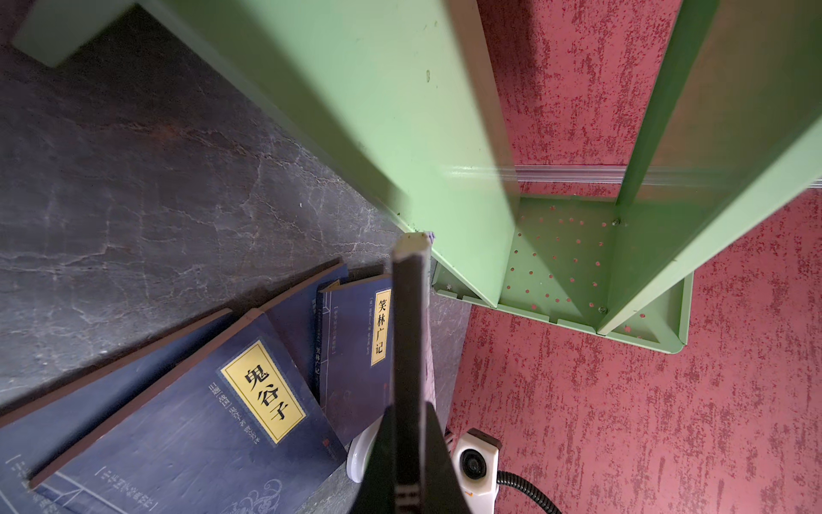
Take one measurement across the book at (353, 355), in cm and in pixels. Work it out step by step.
Physical size ≈ 18.7 cm
Edge pixels: (351, 439), (356, 281)
Apparent size = sqrt((356 - 351)^2 + (439 - 281)^2) = 158 px
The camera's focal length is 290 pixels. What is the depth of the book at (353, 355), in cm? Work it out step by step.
Distance from the camera = focal length * physical size / apparent size = 290 * 18.7 / 158 = 34.3 cm
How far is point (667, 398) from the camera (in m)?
0.62
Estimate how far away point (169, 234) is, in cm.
18.9
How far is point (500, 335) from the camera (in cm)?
80.2
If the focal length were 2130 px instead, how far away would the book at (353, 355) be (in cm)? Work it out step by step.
Distance from the camera = focal length * physical size / apparent size = 2130 * 18.7 / 158 = 252.1 cm
